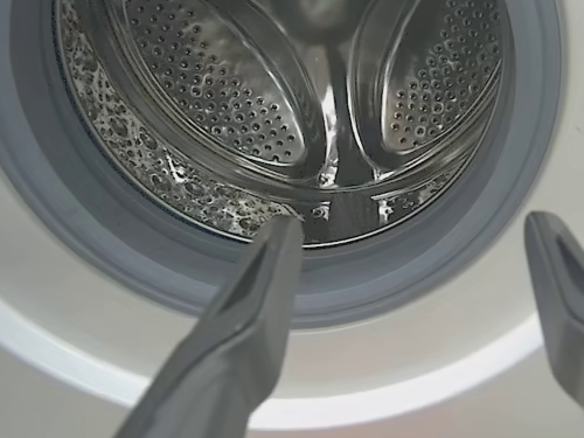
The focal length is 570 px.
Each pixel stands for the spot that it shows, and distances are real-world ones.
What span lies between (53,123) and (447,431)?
0.35 metres

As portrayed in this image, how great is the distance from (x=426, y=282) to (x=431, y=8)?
39.7cm

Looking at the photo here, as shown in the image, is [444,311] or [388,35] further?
[388,35]

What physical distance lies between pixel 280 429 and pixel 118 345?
12.8 centimetres

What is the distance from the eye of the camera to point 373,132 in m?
0.72

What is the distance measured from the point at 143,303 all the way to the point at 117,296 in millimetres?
17

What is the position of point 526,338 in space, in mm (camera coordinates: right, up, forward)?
(154, -80, 361)

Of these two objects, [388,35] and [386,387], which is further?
[388,35]

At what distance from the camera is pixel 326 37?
0.66m

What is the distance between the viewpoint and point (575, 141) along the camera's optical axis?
29.7 centimetres

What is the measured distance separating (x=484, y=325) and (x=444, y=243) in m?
0.07

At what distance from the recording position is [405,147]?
723 mm

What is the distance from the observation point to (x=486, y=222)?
333 mm

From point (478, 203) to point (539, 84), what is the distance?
8.1cm

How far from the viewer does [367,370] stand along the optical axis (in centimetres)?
39.8

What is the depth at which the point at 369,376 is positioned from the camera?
1.312 ft

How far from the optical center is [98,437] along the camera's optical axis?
0.45 meters

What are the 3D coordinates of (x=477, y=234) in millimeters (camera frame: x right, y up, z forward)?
(114, -11, 339)

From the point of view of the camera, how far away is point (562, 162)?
1.000ft

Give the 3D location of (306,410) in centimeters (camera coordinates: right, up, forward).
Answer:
(1.2, -13.6, 41.9)
